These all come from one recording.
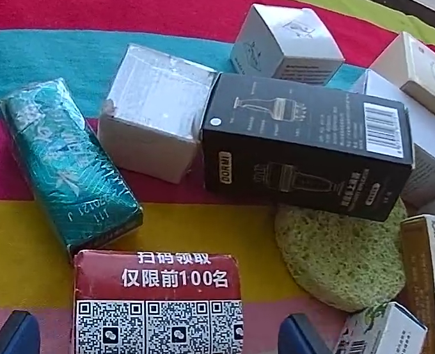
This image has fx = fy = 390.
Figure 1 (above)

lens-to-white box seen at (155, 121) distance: 15 centimetres
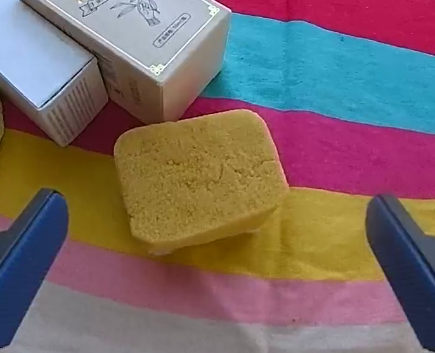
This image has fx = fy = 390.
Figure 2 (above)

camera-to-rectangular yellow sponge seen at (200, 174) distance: 15 centimetres
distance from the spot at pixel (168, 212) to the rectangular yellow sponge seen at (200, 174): 2 centimetres
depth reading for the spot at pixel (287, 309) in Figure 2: 17 centimetres
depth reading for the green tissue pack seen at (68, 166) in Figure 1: 13 centimetres
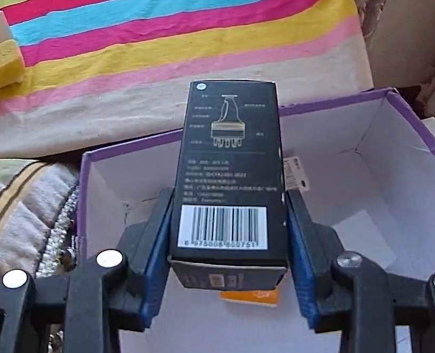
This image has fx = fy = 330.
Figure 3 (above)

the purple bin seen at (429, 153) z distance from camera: 26 centimetres
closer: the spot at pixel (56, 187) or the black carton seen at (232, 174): the black carton seen at (232, 174)
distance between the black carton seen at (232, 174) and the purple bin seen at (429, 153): 24 centimetres
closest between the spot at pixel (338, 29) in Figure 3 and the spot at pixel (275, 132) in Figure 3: the spot at pixel (275, 132) in Figure 3
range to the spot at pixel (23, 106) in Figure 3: 29 centimetres
